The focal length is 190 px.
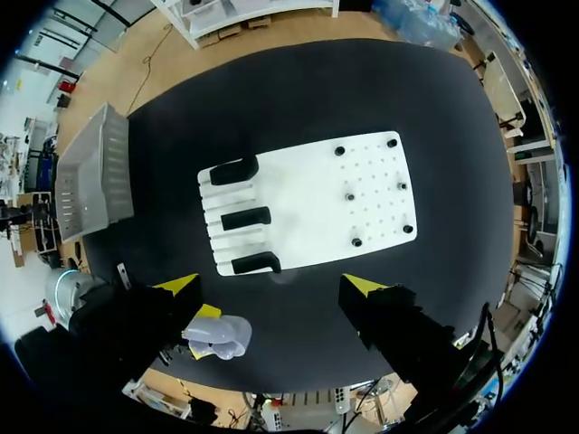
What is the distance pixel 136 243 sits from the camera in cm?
29.3

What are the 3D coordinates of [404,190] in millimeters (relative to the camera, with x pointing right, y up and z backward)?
(174, 28, -221)

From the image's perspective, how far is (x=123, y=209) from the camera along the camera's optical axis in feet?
0.86

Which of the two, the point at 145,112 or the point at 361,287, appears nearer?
the point at 361,287

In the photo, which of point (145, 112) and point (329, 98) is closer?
point (329, 98)

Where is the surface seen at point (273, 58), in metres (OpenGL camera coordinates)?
(-0.007, 0.248, -0.237)

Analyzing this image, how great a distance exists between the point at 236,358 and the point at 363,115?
0.47 metres

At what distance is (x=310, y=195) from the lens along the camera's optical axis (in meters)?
0.24

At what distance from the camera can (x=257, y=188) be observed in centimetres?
24.7

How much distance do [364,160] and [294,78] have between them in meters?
0.16

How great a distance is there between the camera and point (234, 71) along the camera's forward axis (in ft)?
0.81

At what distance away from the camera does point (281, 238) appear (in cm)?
24.8

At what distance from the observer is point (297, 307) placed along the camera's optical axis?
26.0cm

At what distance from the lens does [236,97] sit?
0.819 feet

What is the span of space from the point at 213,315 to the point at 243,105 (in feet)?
0.88

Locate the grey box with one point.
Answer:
(91,171)

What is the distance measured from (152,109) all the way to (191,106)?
101 mm

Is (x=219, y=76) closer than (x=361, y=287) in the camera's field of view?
No

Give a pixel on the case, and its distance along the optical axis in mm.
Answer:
(218, 334), 101 mm
